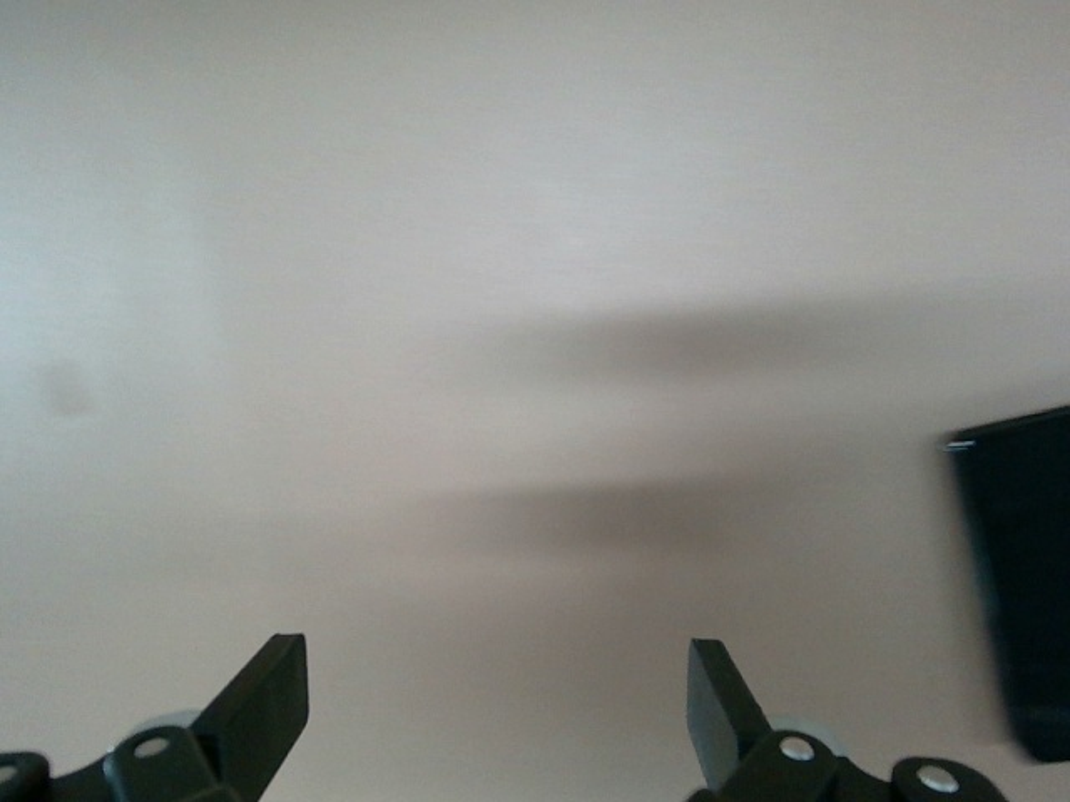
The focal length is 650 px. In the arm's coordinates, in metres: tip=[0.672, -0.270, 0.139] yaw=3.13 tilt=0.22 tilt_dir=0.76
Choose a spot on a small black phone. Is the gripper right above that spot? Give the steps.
Small black phone: pixel (1012, 463)
Going straight down, the gripper lands at: (569, 462)
Gap right in the picture: about 0.193 m
Gap up in the picture: about 0.007 m
Picture right, in the arm's axes = (cos(yaw), sin(yaw)) = (cos(3.13), sin(3.13)) = (-1.000, 0.012)
Picture up, in the arm's axes = (-sin(yaw), cos(yaw)) = (-0.012, -1.000)
Move = gap right * picture right + gap up * picture up = 0.193 * (-1.000, 0.012) + 0.007 * (-0.012, -1.000) = (-0.193, -0.005) m
New position = tip + move = (0.672, -0.270) + (-0.193, -0.005) = (0.479, -0.275) m
Length of the move = sqrt((-0.193)^2 + (-0.005)^2) = 0.193 m
Lined up (within 0.02 m)? 0.193 >= 0.02, so no
